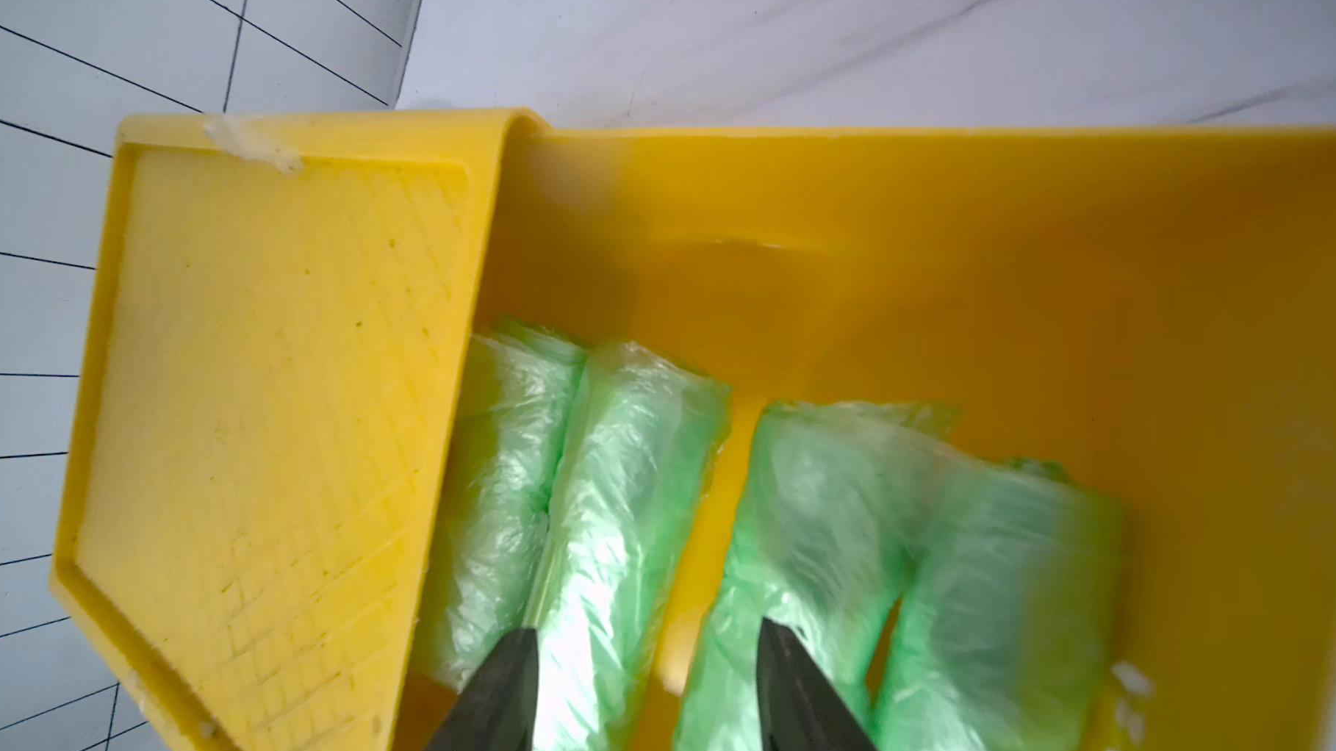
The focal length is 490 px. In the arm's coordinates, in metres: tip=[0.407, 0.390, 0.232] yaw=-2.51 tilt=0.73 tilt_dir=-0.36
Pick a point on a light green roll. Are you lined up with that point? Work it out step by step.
Light green roll: pixel (523, 369)
Spot straight below the gripper: (704, 608)
Error right in the image ≈ -0.044 m
Error up in the image ≈ 0.056 m
Image right, in the arm's axes = (cos(yaw), sin(yaw)) = (cos(-2.51), sin(-2.51)) = (-0.807, -0.590)
Image up, in the arm's axes = (-sin(yaw), cos(yaw)) = (0.590, -0.807)
Move = error right × image right + error up × image up = -0.044 × (-0.807, -0.590) + 0.056 × (0.590, -0.807) = (0.069, -0.019) m
Target = tip + move = (0.407, 0.390) + (0.069, -0.019) = (0.476, 0.371) m
Distance to move = √(0.069² + (-0.019)²) = 0.072 m
Lined up (within 0.02 m)? 0.072 ≥ 0.02, so no
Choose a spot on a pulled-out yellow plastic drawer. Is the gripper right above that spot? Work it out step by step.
Pulled-out yellow plastic drawer: pixel (273, 580)
Spot straight below the gripper: (704, 608)
Error right in the image ≈ -0.112 m
Error up in the image ≈ 0.001 m
Image right, in the arm's axes = (cos(yaw), sin(yaw)) = (cos(-2.51), sin(-2.51)) = (-0.807, -0.590)
Image up, in the arm's axes = (-sin(yaw), cos(yaw)) = (0.590, -0.807)
Move = error right × image right + error up × image up = -0.112 × (-0.807, -0.590) + 0.001 × (0.590, -0.807) = (0.091, 0.065) m
Target = tip + move = (0.407, 0.390) + (0.091, 0.065) = (0.498, 0.455) m
Distance to move = √(0.091² + 0.065²) = 0.112 m
Lined up (within 0.02 m)? 0.112 ≥ 0.02, so no
